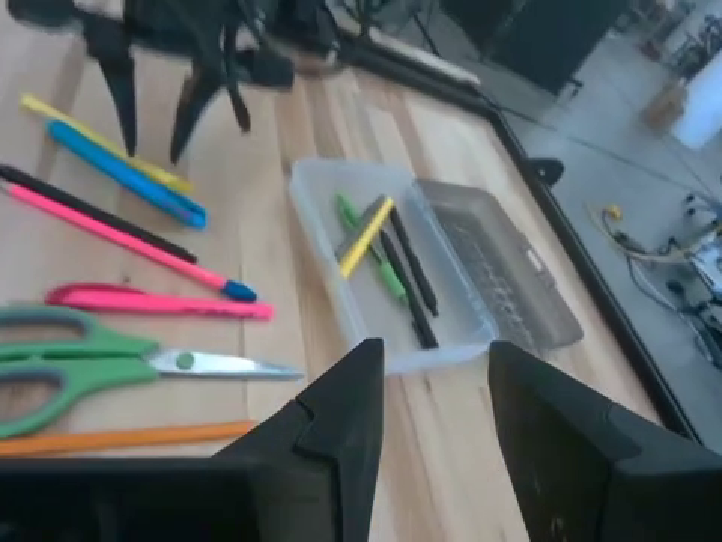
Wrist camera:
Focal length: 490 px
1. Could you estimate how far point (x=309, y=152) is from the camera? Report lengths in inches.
20.7 inches
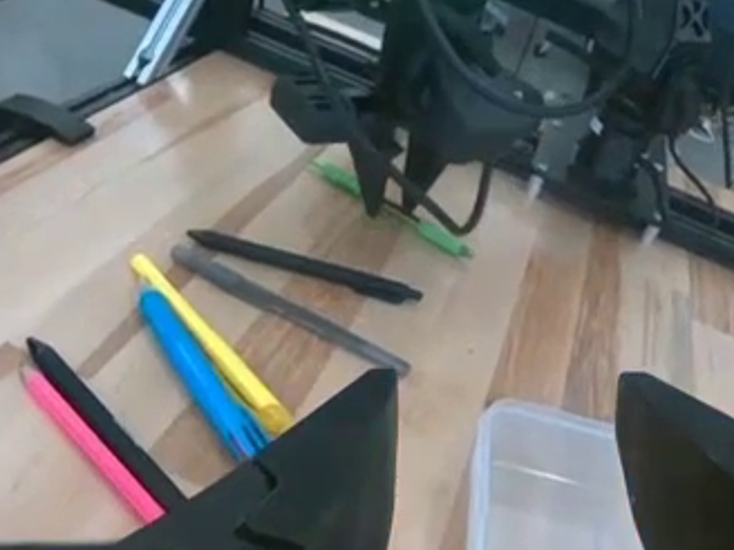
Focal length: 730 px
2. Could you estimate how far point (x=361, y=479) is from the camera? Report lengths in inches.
3.1 inches
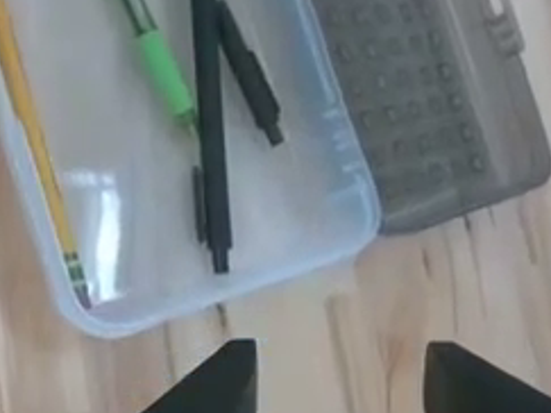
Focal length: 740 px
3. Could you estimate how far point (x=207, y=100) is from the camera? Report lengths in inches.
11.7 inches
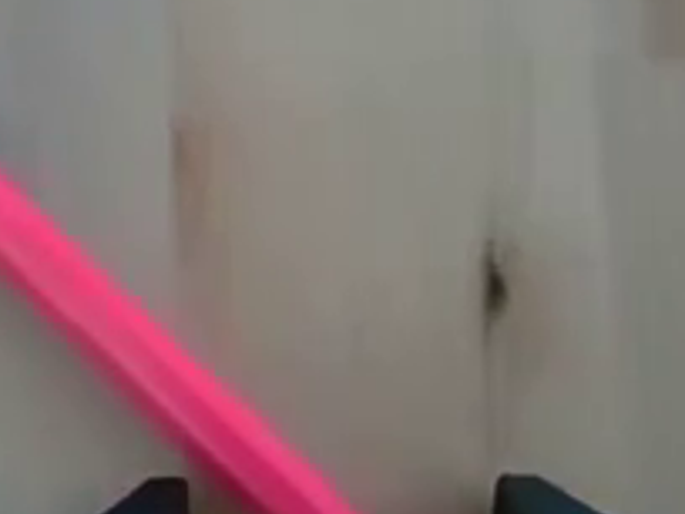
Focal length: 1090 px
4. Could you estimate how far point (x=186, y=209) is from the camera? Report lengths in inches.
4.3 inches
